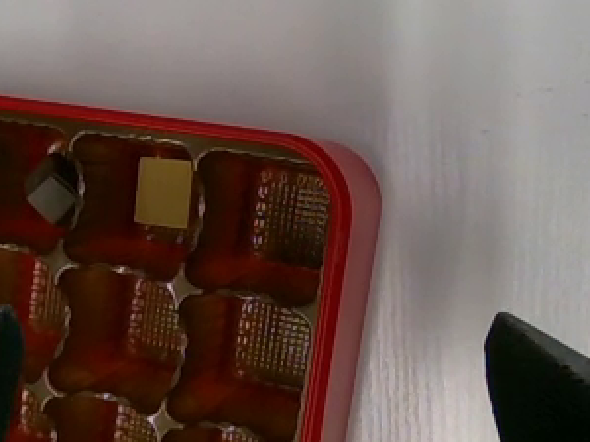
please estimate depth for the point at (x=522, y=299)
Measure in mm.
252 mm
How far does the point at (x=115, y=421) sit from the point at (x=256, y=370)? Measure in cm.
6.0 cm
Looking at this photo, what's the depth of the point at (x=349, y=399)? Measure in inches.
10.4 in
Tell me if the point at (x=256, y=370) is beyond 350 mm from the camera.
no
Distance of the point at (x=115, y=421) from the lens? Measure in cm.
28.4 cm
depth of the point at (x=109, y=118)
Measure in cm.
22.9 cm
